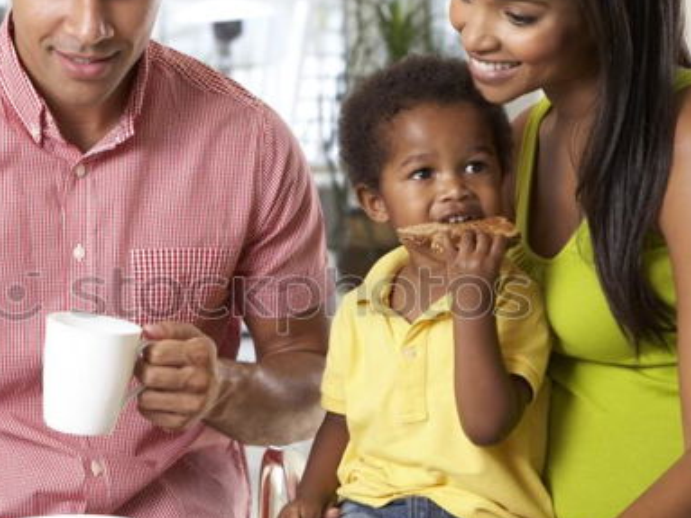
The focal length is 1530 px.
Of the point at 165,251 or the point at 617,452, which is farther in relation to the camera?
the point at 165,251

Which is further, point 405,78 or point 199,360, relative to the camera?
point 405,78

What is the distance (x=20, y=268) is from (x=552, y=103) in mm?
698

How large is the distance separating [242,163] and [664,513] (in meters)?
0.85

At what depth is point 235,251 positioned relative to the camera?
6.76ft

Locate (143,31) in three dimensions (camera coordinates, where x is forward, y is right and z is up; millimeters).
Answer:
(1893, -251, 282)

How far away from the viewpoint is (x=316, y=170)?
9.81m

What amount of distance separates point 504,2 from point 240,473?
0.85m

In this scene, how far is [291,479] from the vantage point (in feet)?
6.84

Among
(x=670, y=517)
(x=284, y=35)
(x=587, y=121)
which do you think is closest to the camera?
(x=670, y=517)

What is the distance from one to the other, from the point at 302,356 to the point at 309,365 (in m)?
0.02

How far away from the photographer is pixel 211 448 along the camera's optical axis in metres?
2.07

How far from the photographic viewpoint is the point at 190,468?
2.05 m

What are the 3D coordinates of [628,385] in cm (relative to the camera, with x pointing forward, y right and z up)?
(169, 31, -14)

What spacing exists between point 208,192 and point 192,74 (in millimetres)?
188

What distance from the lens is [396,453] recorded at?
5.89ft

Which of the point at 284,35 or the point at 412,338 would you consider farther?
the point at 284,35

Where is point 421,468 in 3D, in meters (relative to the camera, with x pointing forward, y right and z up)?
(1.79, 0.09, -0.24)

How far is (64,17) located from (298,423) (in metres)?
0.62

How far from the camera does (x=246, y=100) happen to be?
7.02ft

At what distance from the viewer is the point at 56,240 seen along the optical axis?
1963 mm

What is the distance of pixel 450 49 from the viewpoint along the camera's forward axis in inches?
351

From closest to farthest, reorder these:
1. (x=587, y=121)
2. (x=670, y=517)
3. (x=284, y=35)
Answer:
1. (x=670, y=517)
2. (x=587, y=121)
3. (x=284, y=35)
